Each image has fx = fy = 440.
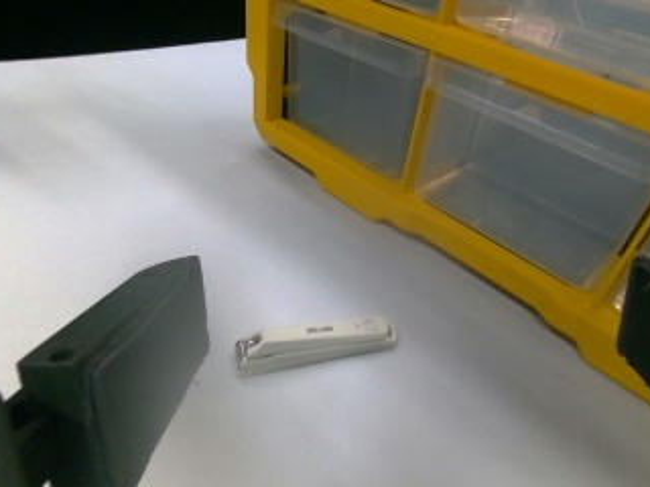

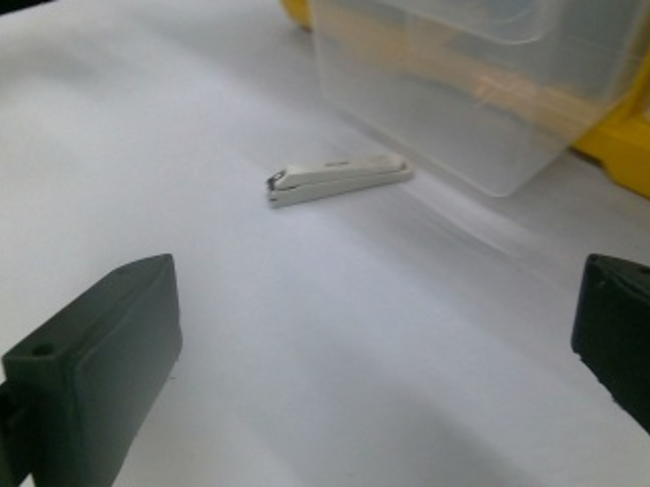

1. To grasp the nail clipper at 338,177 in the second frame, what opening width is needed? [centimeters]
1.6 cm
